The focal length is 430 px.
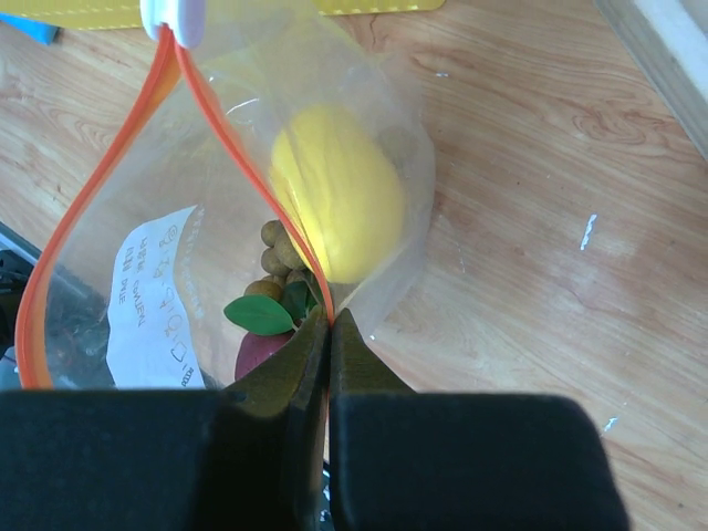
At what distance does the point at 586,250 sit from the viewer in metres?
0.30

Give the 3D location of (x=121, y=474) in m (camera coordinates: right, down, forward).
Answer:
(-0.016, 0.015, 0.030)

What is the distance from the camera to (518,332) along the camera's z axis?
328 mm

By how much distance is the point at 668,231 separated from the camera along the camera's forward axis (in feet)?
0.93

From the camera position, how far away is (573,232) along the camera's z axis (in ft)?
1.00

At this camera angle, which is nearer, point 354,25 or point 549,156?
point 549,156

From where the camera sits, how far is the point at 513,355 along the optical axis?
1.090ft

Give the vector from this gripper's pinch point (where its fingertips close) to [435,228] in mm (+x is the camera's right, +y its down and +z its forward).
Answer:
(73, -47, 191)

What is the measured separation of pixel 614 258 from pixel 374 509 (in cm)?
32.5

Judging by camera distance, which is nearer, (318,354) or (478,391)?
(318,354)

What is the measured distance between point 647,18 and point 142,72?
0.42 meters

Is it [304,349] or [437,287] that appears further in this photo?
[437,287]

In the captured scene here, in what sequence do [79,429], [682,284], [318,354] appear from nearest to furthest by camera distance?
1. [79,429]
2. [318,354]
3. [682,284]

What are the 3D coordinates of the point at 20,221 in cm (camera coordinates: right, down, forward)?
(-41.0, -5.1, 52.8)

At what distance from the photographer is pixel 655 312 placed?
29.2 centimetres

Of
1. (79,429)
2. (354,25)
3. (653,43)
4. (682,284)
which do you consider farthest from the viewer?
(354,25)

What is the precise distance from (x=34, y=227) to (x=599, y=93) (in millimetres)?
604

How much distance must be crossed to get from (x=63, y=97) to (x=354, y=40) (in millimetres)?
344

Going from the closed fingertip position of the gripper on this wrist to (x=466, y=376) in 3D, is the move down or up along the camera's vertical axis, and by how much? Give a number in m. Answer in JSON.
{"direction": "down", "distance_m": 0.073}

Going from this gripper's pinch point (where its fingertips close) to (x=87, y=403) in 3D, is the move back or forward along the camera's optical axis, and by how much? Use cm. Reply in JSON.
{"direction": "back", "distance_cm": 11.6}

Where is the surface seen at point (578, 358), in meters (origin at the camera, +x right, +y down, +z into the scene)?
(0.168, 0.071, 0.315)

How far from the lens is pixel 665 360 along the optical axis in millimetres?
294

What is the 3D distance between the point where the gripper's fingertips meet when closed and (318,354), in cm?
4.8

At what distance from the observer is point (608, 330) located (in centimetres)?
30.5

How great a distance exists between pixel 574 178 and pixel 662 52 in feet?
0.28

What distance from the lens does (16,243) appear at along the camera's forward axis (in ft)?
1.74

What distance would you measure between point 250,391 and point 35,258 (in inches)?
22.61
